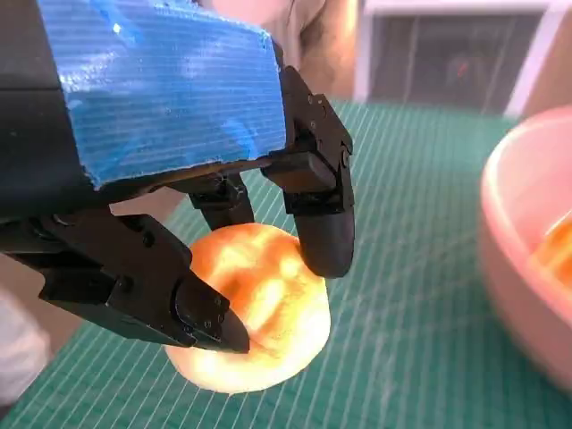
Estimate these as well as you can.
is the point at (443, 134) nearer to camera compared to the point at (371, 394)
no
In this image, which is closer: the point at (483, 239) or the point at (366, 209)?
point at (483, 239)
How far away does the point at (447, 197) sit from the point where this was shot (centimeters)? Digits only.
30.3
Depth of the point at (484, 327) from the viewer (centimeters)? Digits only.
22.0
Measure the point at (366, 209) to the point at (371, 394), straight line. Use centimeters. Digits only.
15.0
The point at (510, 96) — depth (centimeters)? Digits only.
121.6
